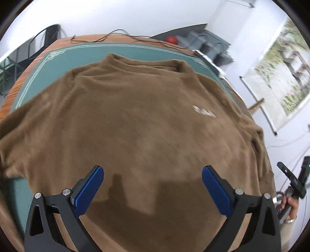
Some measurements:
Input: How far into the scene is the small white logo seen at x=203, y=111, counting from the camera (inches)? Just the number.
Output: 10.1
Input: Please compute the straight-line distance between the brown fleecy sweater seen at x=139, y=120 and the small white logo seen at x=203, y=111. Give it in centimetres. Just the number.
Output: 15.6
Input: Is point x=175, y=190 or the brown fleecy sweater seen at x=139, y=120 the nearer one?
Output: point x=175, y=190
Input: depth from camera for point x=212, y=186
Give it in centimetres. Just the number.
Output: 8.5
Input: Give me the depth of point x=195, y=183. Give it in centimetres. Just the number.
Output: 17.4
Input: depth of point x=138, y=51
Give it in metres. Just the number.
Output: 0.377
